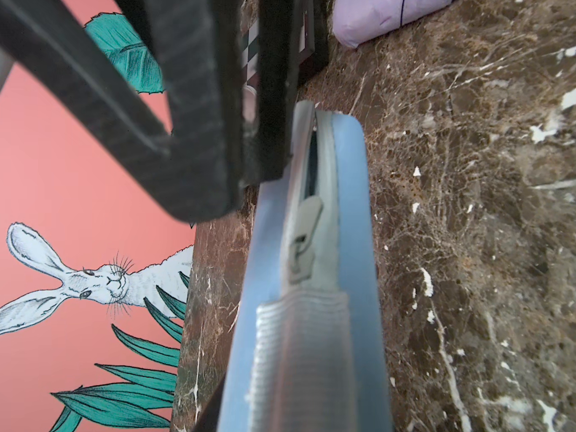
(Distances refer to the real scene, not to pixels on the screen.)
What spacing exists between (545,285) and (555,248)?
22 mm

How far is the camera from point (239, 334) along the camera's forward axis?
60 millimetres

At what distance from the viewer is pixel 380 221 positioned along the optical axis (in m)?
0.262

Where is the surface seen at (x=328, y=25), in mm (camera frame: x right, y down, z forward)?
(52, -229, 365)

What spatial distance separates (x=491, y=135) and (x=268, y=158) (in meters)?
0.202

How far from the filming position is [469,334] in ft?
0.640

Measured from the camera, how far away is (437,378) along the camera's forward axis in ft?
0.675

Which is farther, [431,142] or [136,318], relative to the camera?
[136,318]

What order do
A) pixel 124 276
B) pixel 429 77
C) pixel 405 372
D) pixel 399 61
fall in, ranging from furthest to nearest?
pixel 124 276
pixel 399 61
pixel 429 77
pixel 405 372

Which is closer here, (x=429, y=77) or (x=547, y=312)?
(x=547, y=312)

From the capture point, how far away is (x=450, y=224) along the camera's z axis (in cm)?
21.6

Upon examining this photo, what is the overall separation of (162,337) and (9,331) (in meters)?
0.228

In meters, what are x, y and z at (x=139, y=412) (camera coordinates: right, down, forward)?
(-0.275, 0.341, 0.525)

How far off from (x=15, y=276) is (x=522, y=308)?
631 millimetres

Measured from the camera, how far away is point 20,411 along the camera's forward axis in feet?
1.408

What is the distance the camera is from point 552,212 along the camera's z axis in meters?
0.173

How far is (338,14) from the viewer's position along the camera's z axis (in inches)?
11.63

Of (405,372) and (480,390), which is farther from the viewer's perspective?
(405,372)

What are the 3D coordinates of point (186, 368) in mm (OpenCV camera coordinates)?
(-184, 257, 510)

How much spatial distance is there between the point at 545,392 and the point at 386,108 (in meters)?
0.229

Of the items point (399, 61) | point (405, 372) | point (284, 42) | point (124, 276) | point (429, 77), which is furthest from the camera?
point (124, 276)

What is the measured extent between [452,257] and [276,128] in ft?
0.629

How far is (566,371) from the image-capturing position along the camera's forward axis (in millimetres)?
158
